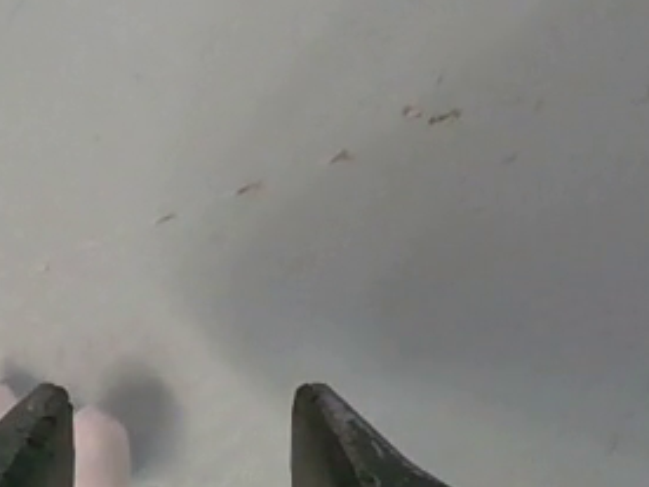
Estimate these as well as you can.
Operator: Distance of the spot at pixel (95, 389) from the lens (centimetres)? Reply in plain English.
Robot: Roughly 17.1 centimetres.
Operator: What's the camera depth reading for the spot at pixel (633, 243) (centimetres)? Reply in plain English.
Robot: 15.2 centimetres or so.
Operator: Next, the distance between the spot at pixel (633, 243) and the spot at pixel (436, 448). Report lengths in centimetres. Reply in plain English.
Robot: Close to 4.2 centimetres.
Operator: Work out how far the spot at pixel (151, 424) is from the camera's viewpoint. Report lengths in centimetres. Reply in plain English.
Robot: It's 17.0 centimetres away.
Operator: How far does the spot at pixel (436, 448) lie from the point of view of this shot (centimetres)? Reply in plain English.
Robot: Roughly 16.0 centimetres from the viewpoint.
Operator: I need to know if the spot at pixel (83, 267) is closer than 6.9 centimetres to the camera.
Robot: No.
